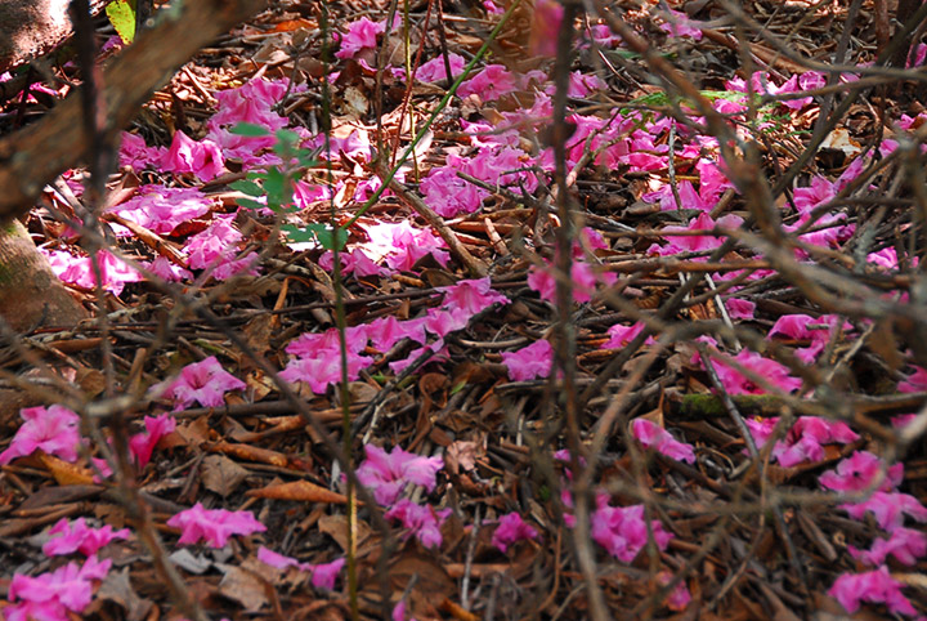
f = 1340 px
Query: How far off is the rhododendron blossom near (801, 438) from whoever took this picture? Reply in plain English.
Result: The range from the camera to the rhododendron blossom near (801, 438) is 31.6 inches.
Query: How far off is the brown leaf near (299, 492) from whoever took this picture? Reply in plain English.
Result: The range from the camera to the brown leaf near (299, 492) is 31.4 inches.
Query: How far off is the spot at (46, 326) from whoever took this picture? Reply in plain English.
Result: The range from the camera to the spot at (46, 326) is 35.9 inches.
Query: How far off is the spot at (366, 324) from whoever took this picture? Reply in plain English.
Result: The range from the camera to the spot at (366, 324) is 36.8 inches.
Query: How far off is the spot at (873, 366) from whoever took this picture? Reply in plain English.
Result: The range from the camera to the spot at (873, 366) is 32.7 inches.
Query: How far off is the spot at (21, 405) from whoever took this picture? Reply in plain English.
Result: The range from the camera to the spot at (21, 405) is 33.4 inches.
